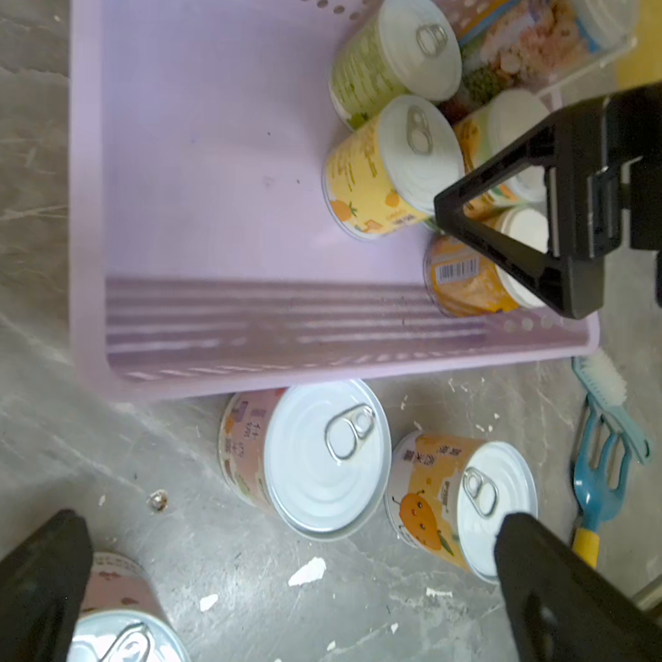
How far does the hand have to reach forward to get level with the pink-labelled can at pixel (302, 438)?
~9.5 centimetres

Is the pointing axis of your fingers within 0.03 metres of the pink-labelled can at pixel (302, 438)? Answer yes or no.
no

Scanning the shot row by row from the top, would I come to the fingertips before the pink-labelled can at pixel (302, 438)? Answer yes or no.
no

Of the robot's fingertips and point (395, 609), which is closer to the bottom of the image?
point (395, 609)

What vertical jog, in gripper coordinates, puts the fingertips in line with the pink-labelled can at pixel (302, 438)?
6.6 centimetres down

